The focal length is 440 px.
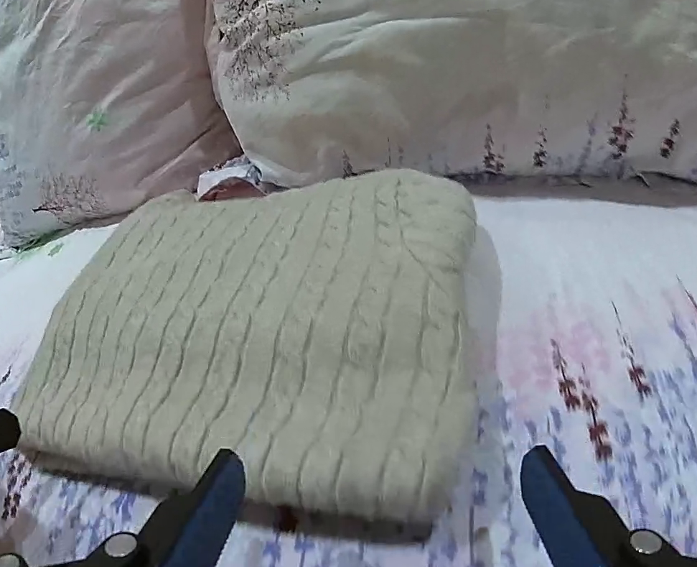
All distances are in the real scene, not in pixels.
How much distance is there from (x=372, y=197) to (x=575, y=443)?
0.166 metres

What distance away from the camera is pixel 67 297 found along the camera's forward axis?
0.219 metres

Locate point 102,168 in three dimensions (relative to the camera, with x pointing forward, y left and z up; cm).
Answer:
(39.8, 25.6, 12.6)

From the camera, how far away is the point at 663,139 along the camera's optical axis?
0.854 ft

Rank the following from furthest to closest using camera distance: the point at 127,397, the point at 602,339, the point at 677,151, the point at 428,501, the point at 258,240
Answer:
1. the point at 677,151
2. the point at 258,240
3. the point at 602,339
4. the point at 127,397
5. the point at 428,501

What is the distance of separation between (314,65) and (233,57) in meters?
0.086

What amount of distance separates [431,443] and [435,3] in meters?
0.261

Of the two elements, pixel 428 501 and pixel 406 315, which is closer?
pixel 428 501

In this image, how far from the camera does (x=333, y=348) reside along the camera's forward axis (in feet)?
0.542

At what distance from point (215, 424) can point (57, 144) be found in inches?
16.41

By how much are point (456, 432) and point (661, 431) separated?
0.331 ft

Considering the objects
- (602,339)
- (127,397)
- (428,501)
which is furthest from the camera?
(602,339)

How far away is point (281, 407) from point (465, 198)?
156 millimetres

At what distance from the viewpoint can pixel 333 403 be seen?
0.152 m

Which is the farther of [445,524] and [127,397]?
[127,397]

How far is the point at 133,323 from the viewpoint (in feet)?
0.637

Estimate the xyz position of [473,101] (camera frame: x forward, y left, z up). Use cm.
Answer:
(27.6, -8.2, 12.7)

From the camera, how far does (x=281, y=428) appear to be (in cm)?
14.7

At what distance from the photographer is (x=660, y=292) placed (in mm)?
209

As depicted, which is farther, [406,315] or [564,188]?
[564,188]

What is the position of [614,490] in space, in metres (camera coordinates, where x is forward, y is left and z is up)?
(0.132, -0.101, -0.077)

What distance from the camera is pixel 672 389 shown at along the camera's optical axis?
0.522 ft

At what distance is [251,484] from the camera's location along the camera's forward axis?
0.132 m
